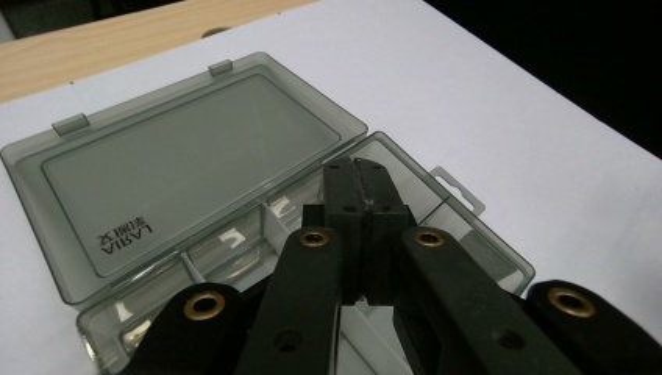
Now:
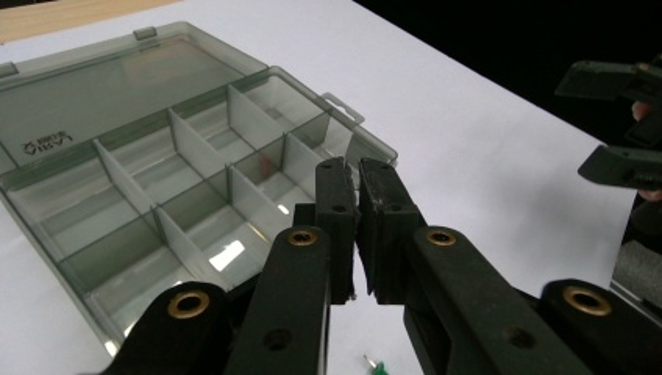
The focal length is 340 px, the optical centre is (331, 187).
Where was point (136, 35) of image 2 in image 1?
[211, 71]
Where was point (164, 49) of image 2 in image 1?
[241, 85]
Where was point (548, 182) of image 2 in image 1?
out of view
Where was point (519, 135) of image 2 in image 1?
[651, 208]
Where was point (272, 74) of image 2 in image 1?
[374, 139]
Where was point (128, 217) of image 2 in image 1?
hidden
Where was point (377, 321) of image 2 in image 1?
out of view
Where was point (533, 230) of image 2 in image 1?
out of view
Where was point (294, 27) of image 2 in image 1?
[381, 53]
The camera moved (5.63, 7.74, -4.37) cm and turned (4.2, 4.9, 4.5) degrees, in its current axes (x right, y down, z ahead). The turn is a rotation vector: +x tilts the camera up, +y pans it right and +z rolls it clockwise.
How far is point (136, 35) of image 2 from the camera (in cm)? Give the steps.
Same point in image 1: (211, 71)
Lens distortion: small
Corrected for the turn = (211, 71) rotated by (-4.2, -4.9, -4.5) degrees = (172, 106)
Shift in y = 106 - 35 = 71 px
Pixels from centre = 106 - 187 = -81 px
Depth = (focal length * move down - pixels from centre * move ahead) / shift = (340 * 7.74 - (-81) * (-4.37)) / 71 = (2631.6 - 353.97) / 71 = 2277.63 / 71 = 32.1 cm
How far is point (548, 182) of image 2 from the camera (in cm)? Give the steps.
Same point in image 1: out of view, so can't triangulate
Depth: about 32.8 cm
